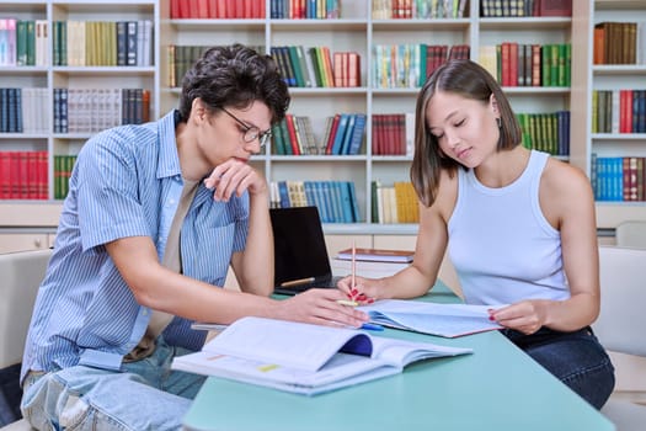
Query: Which has the larger depth value, the open book near (305, 356) or the white tank top?
Result: the white tank top
Query: How far would I have to move to get from the red book cover near (42, 175) to the man's eyeglasses near (251, 131) in a straight line? Measure in centimetres. A rough figure will do. Write numbers in words.
Result: two hundred fifty centimetres
Query: Please, the length of the open book near (305, 356)? Measure in centimetres. A rough figure will do. Write numbers in words.
Result: forty-six centimetres
Query: Distance from the blue striped shirt near (111, 213) to the young woman near (505, 228)? Measure in centimetres. A rough figure will do. Write numbers in words.
Result: eighty-five centimetres
Query: If I drew a straight line from the open book near (305, 356) to the white tank top near (506, 240), how long would it be? Measure in centimetres. A rough figure will do. Write numbers in words.
Result: eighty-four centimetres
Query: Length of the red book cover near (42, 175)? Measure in centimetres. A rough figure will do. Write numbers in words.
Result: nineteen centimetres
